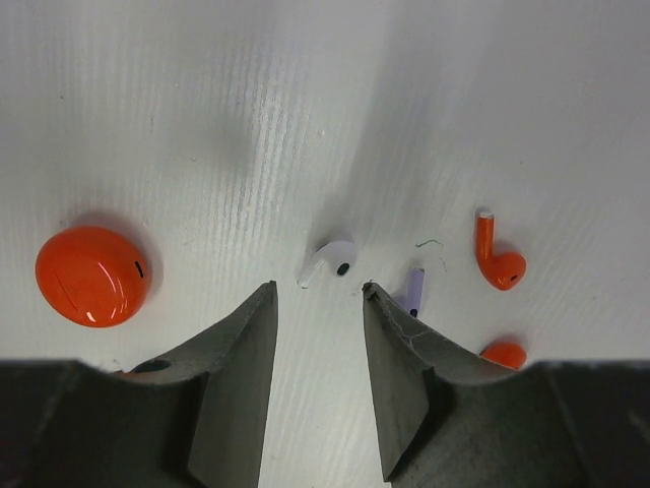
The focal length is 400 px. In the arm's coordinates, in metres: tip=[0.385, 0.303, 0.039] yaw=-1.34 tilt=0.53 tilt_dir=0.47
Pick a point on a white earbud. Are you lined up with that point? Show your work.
White earbud: at (339, 253)
Going straight down, the gripper lands at: (327, 264)
Error right in the picture ≈ 0.005 m
Error up in the picture ≈ 0.006 m
Picture right, in the arm's axes = (cos(yaw), sin(yaw)) = (cos(-1.34), sin(-1.34)) = (0.229, -0.973)
Picture up, in the arm's axes = (-sin(yaw), cos(yaw)) = (0.973, 0.229)
Move = error right * picture right + error up * picture up = 0.005 * (0.229, -0.973) + 0.006 * (0.973, 0.229) = (0.007, -0.003) m
Target = tip + move = (0.385, 0.303) + (0.007, -0.003) = (0.392, 0.300) m
Length of the move = sqrt(0.007^2 + (-0.003)^2) = 0.008 m
Lined up (within 0.02 m)? 0.008 < 0.02, so yes
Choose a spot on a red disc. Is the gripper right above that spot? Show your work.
Red disc: at (93, 277)
Going straight down, the gripper lands at: (327, 264)
Error right in the picture ≈ -0.099 m
Error up in the picture ≈ -0.003 m
Picture right, in the arm's axes = (cos(yaw), sin(yaw)) = (cos(-1.34), sin(-1.34)) = (0.229, -0.973)
Picture up, in the arm's axes = (-sin(yaw), cos(yaw)) = (0.973, 0.229)
Move = error right * picture right + error up * picture up = -0.099 * (0.229, -0.973) + (-0.003) * (0.973, 0.229) = (-0.026, 0.096) m
Target = tip + move = (0.385, 0.303) + (-0.026, 0.096) = (0.359, 0.399) m
Length of the move = sqrt((-0.026)^2 + 0.096^2) = 0.099 m
Lined up (within 0.02 m)? 0.099 >= 0.02, so no
